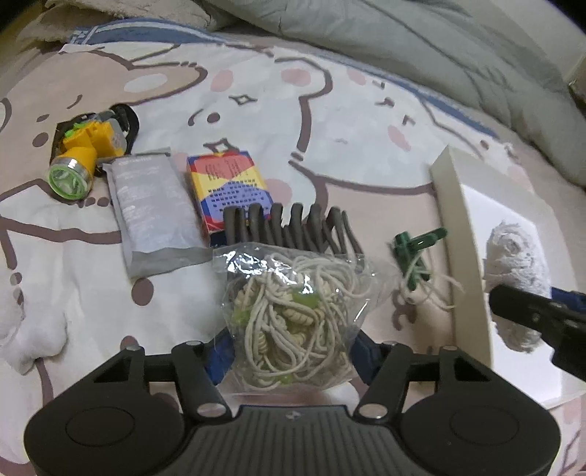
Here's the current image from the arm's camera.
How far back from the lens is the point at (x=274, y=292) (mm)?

Relative to the camera, the point at (x=274, y=292) sits at a depth of 130 mm.

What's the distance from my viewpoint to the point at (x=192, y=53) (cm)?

Along the camera's viewing axis, the point at (x=192, y=53) is 31.4 cm out.

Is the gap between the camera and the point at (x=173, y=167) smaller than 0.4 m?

yes

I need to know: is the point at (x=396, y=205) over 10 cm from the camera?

yes

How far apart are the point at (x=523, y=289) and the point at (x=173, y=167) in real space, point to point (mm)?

Between the point at (x=523, y=289) and the point at (x=173, y=167), the distance is 293 mm.

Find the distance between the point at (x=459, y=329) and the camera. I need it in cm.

From where the picture was taken, the point at (x=459, y=329) is about 22.2 cm away.

